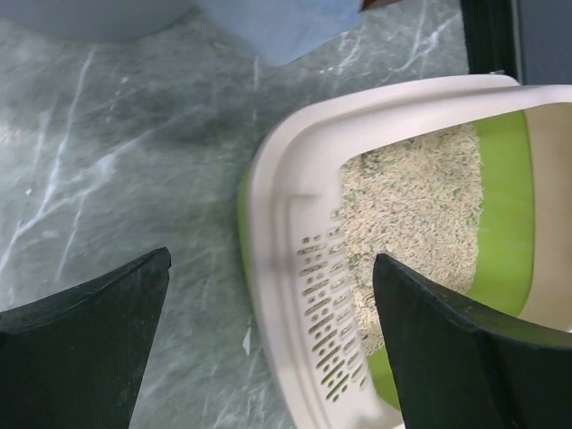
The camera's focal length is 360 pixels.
the spot at 81,176 distance from viewpoint ... 23.3 centimetres
the spot at 38,384 distance from viewpoint ... 7.1 centimetres
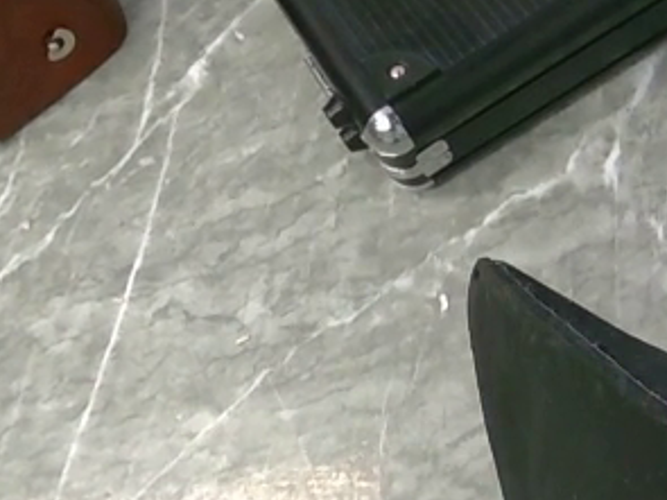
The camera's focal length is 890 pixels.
the spot at 356,14 distance from viewpoint ... 37.7 centimetres
the spot at 338,53 distance from viewpoint ... 37.5 centimetres
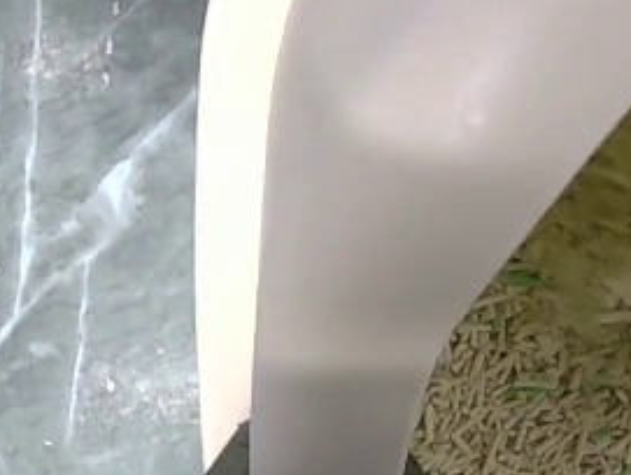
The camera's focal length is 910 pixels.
the spot at 385,401 distance from viewpoint ... 9.5 centimetres
the spot at 387,257 distance from viewpoint ... 9.1 centimetres
